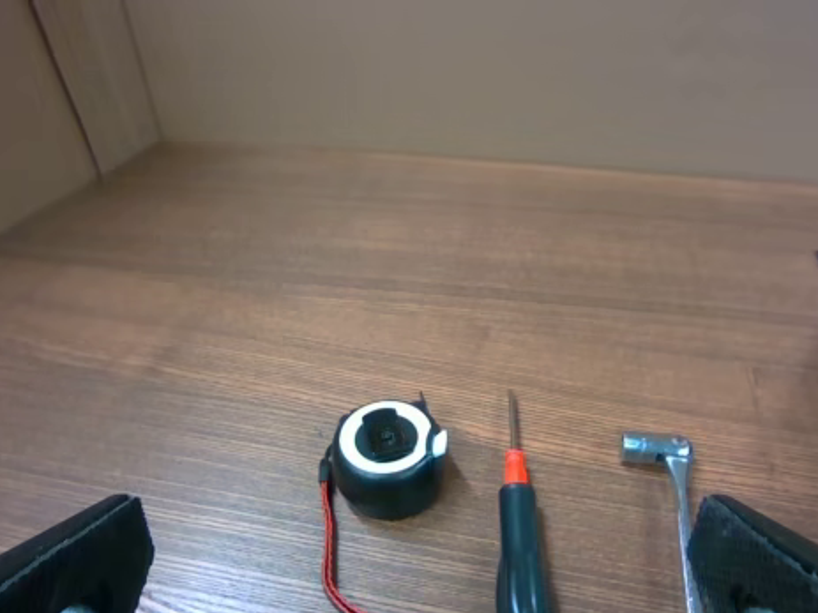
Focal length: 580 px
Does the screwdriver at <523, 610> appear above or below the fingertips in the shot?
Below
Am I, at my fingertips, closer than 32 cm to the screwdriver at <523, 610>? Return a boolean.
True
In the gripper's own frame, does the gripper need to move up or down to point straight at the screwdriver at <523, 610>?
Down
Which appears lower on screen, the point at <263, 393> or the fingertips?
The fingertips
